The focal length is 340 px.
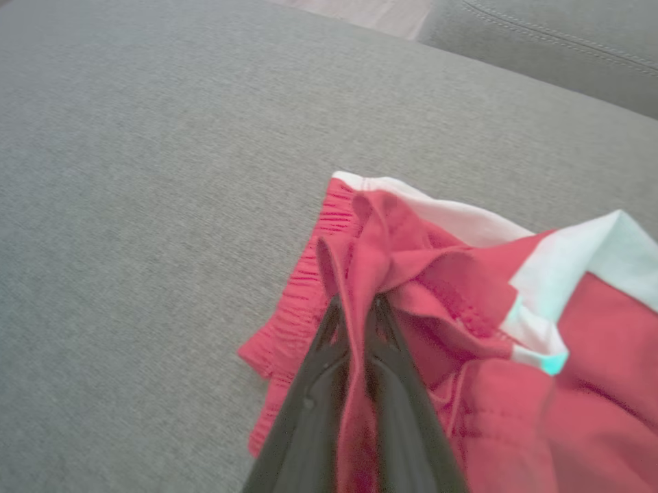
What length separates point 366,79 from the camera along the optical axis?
0.249 meters

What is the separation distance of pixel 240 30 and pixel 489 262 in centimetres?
29.2

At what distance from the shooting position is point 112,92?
0.265m

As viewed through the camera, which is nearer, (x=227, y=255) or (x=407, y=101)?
(x=227, y=255)

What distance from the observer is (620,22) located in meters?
0.305

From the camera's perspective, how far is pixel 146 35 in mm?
305

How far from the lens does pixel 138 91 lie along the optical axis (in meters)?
0.262

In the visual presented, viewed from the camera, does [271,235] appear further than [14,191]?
No

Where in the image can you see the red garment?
(435, 294)

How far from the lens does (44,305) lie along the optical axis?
187 mm

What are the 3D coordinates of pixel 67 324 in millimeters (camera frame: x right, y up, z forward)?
(-136, -41, 179)

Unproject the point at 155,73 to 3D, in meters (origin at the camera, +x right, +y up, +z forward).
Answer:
(-0.130, 0.130, 0.271)

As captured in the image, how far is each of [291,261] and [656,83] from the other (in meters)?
0.382

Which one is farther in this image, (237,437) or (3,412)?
(3,412)

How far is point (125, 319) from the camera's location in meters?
0.175

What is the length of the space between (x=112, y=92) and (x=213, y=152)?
0.112m

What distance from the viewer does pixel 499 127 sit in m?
0.215

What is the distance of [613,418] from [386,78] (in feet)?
0.784
